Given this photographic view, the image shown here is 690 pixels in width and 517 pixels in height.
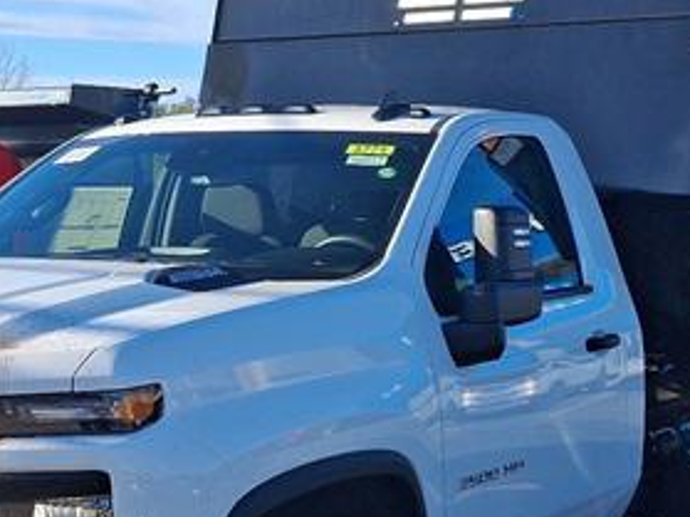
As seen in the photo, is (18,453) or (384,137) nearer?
(18,453)

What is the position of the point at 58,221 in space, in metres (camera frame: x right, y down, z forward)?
(-0.98, -0.13, 5.57)

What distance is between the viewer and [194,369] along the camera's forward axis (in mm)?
3781

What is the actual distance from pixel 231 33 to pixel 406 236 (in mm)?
3193

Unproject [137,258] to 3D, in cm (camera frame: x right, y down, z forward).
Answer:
(-65, 0, 514)

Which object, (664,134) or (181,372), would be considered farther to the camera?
(664,134)

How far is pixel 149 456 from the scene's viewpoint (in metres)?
3.59

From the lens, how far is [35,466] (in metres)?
3.51

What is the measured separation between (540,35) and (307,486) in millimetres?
3456

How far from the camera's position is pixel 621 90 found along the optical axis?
6790 millimetres

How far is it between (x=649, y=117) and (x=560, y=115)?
404 mm

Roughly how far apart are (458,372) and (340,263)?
1.56 ft

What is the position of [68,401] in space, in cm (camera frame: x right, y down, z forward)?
(-61, 32, 357)

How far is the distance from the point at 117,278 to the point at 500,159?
5.39ft

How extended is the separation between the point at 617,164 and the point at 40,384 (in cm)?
363

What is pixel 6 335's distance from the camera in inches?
146

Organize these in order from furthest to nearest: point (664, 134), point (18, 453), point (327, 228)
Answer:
point (664, 134) > point (327, 228) > point (18, 453)

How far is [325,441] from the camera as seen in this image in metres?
4.15

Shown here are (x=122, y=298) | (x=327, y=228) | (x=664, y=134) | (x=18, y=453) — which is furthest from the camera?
(x=664, y=134)

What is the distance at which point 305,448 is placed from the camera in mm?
4069

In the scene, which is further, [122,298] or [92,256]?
[92,256]

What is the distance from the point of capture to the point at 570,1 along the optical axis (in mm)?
7040

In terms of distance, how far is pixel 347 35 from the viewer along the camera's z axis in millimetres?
7493
